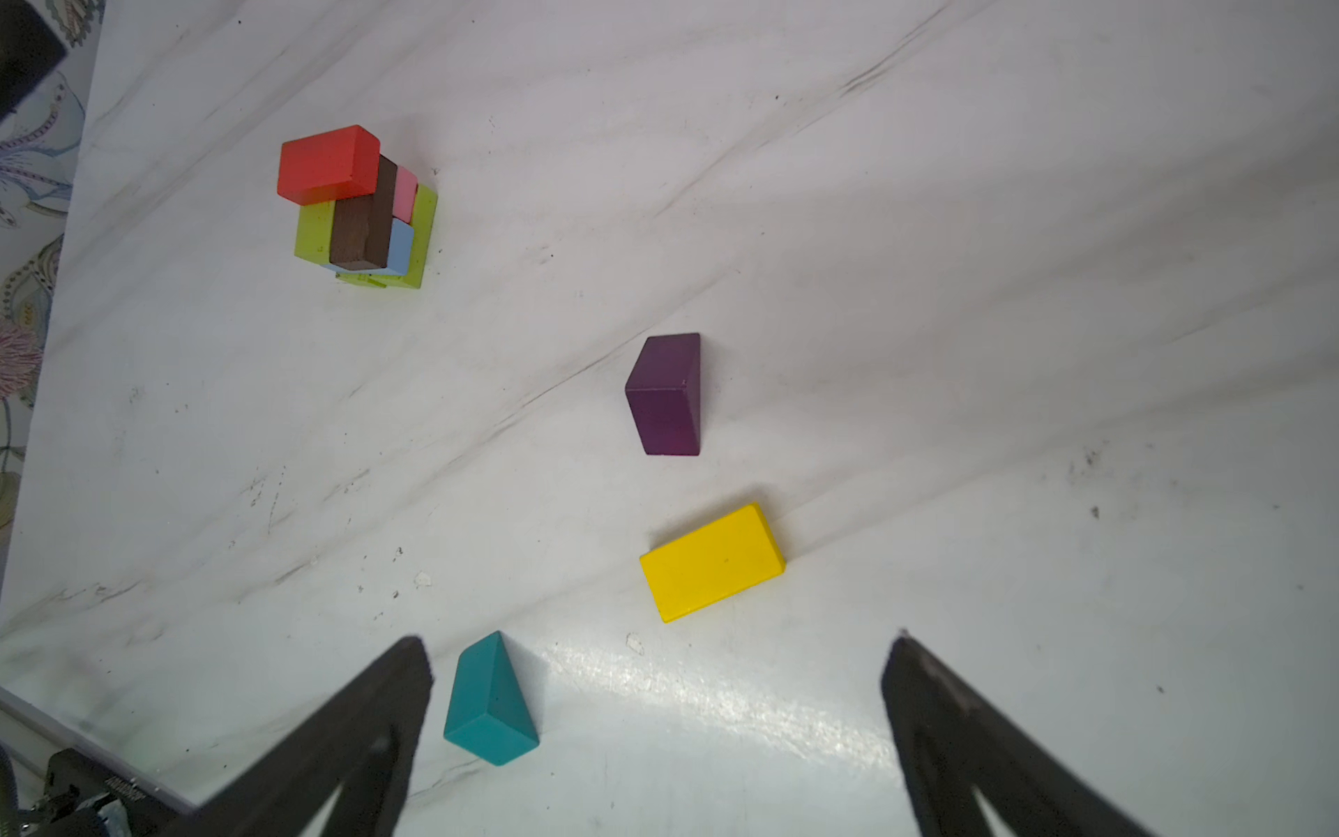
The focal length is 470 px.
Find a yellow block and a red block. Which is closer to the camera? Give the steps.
Yellow block: pixel (722, 559), depth ≈ 20.9 cm
Red block: pixel (328, 164), depth ≈ 25.7 cm
Compare the depths: 20.9 < 25.7
Closer to the camera: yellow block
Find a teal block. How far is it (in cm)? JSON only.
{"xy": [490, 725], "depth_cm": 23.0}
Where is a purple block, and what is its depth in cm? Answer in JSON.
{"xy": [662, 388], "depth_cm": 21.0}
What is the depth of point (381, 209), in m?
0.272
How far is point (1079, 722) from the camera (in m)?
0.173
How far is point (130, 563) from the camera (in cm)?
38.6
